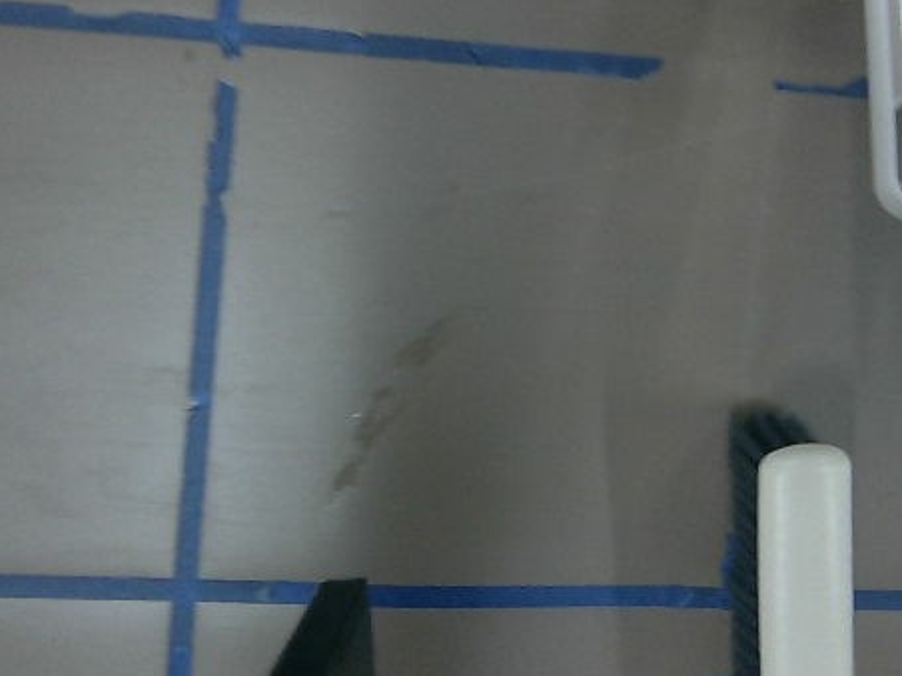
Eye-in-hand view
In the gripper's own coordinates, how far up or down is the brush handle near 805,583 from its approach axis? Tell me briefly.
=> You'd move 93mm down.
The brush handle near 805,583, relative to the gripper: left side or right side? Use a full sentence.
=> The lateral correction needed for the brush handle near 805,583 is to the right.
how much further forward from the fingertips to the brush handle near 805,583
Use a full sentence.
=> Measured along the approach axis, the fingertips are short of the brush handle near 805,583 by 203mm.
